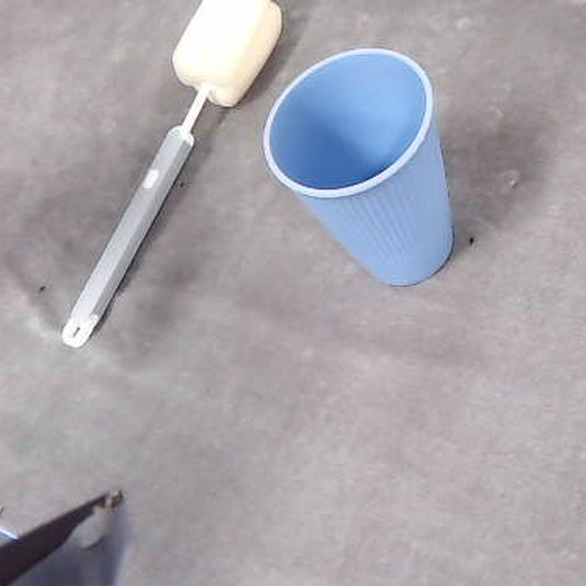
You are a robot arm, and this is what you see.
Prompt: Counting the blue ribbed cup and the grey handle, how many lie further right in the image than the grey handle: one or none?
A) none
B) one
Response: B)

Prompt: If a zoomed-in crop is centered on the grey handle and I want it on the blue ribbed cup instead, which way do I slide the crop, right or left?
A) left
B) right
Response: B)

